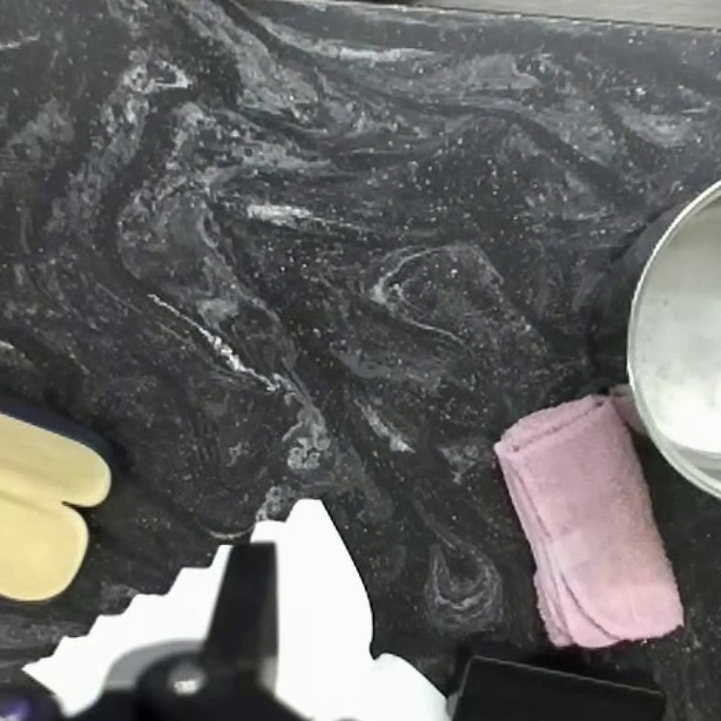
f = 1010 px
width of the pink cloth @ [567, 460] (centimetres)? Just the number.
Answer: 7.2
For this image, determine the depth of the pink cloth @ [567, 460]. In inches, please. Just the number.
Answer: 22.6
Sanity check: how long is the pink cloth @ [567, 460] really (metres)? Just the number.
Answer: 0.144
